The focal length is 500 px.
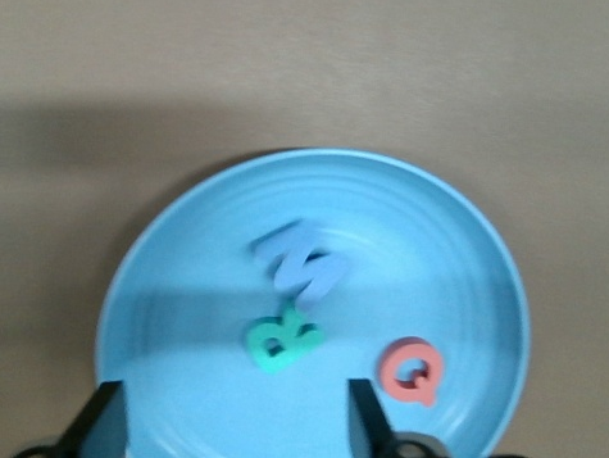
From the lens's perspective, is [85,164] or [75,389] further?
[75,389]

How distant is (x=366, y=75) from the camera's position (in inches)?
8.89

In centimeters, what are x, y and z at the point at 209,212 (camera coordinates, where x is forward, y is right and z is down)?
(21.4, -4.2, -0.7)

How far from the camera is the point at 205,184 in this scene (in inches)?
7.85

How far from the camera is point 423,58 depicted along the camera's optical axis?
0.228m

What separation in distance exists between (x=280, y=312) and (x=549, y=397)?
15.7cm

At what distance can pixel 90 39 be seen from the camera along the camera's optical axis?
0.673ft

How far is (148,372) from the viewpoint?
0.231 metres

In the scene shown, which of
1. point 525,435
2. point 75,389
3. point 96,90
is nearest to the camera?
point 96,90

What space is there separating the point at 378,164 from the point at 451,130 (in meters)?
0.049

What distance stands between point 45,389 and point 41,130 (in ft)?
0.414

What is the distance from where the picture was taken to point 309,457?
0.260 meters

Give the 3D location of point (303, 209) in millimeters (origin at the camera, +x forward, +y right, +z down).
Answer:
(228, -1, -9)

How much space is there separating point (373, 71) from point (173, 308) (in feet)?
0.468

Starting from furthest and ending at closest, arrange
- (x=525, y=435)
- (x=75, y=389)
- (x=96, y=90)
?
1. (x=525, y=435)
2. (x=75, y=389)
3. (x=96, y=90)

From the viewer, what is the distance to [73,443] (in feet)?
0.380

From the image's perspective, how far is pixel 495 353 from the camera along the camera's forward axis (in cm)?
24.8

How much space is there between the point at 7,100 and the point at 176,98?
0.241ft

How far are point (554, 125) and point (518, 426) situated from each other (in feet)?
0.529

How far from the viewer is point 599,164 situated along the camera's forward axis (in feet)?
0.826

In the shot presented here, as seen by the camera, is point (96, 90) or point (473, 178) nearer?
point (96, 90)

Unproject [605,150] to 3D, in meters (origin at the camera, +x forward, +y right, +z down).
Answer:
(0.251, 0.147, -0.038)

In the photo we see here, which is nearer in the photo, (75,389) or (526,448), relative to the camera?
(75,389)
